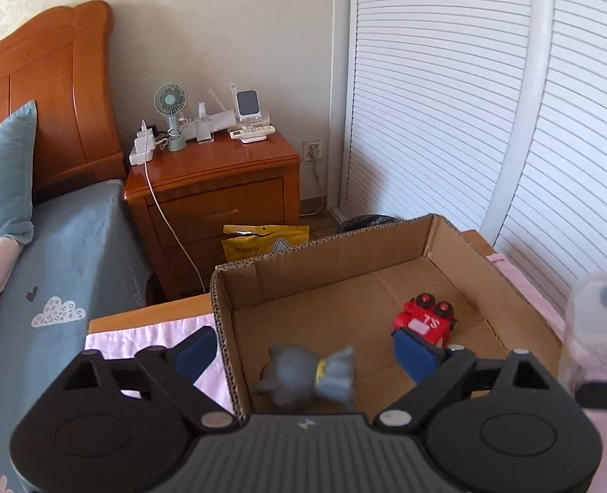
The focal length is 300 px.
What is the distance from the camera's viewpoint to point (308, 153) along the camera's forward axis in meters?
1.233

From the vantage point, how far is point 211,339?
0.129 meters

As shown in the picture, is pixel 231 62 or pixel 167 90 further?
pixel 231 62

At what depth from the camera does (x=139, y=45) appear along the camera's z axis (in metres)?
0.721

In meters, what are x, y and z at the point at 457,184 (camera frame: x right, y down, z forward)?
(0.393, -0.161, 0.695)

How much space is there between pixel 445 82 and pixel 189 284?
928mm

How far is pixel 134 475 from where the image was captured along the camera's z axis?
0.036 metres

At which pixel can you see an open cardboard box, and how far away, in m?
(451,245), 0.305 m

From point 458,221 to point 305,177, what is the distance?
735 millimetres

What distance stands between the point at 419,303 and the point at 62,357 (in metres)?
0.497

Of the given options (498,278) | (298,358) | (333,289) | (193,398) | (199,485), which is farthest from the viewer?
(333,289)

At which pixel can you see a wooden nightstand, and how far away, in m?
(220, 188), 0.756 m

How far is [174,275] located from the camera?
871mm

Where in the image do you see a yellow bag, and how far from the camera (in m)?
(265, 239), 0.841 m

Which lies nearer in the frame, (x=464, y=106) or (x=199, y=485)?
(x=199, y=485)

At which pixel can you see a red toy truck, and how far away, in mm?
(425, 320), 242 mm

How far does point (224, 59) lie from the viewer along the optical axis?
2.872ft

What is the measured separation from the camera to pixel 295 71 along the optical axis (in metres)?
0.997

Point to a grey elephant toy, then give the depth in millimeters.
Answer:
(305, 376), 199 millimeters

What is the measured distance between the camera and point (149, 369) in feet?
0.252

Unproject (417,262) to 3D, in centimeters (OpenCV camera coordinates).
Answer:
(13.6, 1.9, 34.6)

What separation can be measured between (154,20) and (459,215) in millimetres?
1107
